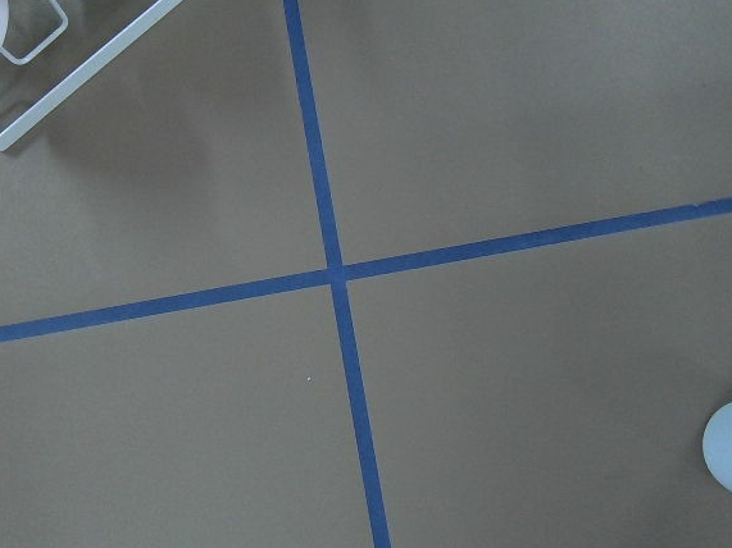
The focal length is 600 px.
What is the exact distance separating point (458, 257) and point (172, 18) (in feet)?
0.82

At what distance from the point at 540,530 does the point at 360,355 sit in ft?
0.51

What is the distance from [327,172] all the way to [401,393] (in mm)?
151

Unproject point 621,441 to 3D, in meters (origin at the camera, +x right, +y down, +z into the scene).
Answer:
(0.158, 0.104, 0.368)

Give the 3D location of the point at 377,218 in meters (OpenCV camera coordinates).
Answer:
(0.007, -0.036, 0.387)

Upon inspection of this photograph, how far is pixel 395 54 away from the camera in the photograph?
399 mm

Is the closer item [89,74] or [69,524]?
[69,524]

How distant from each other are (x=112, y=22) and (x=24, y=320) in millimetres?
207

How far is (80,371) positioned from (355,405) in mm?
178

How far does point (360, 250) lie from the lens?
0.39 metres

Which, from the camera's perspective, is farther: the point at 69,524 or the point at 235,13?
the point at 235,13

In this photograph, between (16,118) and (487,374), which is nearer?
(487,374)

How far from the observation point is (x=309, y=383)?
376mm

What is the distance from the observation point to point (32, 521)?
0.37m

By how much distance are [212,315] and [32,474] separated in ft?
0.49

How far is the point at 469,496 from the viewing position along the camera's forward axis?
36.6 centimetres

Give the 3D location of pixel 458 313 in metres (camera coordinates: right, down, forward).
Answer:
(0.059, 0.025, 0.379)

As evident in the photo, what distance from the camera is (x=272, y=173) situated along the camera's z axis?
0.39m

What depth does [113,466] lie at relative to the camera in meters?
0.37

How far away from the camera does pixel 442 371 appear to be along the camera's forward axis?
1.230ft

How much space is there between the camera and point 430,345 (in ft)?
1.24
